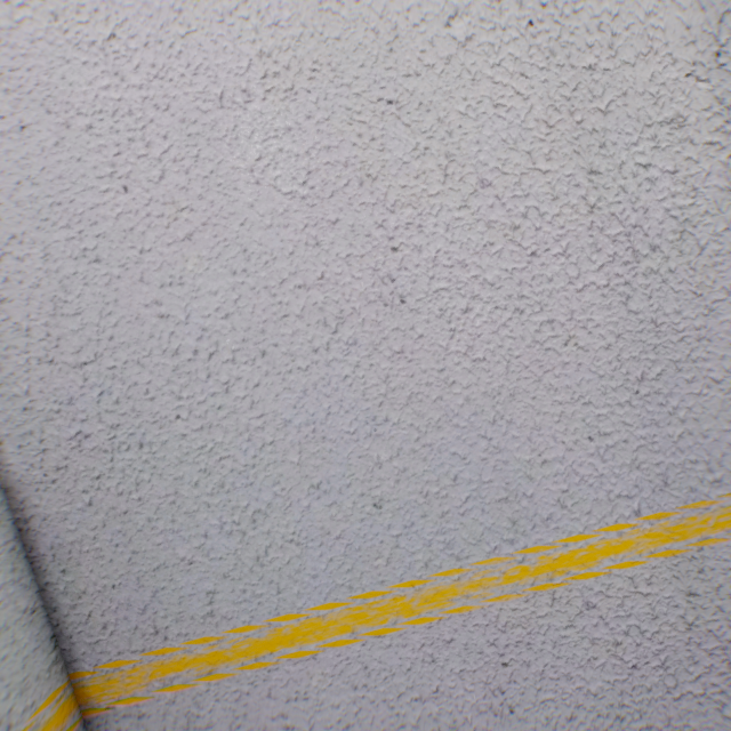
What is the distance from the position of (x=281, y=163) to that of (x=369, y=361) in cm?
48

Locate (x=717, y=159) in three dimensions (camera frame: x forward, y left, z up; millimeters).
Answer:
(817, -788, 461)

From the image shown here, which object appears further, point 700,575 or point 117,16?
point 700,575

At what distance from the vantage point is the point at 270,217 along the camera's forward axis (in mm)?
812

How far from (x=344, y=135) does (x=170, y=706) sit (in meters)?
1.39

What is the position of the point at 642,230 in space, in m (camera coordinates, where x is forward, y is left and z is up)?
(0.82, -0.62, 0.30)

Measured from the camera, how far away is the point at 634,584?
0.87 m

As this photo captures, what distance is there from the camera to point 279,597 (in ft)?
2.82

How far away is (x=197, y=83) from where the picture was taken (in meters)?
0.79

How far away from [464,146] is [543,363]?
516mm

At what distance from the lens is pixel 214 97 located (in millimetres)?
795

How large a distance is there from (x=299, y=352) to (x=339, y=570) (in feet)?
1.71

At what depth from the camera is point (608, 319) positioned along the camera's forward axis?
83cm

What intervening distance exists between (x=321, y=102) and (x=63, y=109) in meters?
0.56

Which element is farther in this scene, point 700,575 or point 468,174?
point 700,575

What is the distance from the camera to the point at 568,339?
83 centimetres

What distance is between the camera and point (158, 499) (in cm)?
84

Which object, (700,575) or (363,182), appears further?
(700,575)

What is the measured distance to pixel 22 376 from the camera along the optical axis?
82cm

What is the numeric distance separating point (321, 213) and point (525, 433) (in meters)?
0.68

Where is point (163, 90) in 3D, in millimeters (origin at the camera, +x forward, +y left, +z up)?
(793, 438, 596)
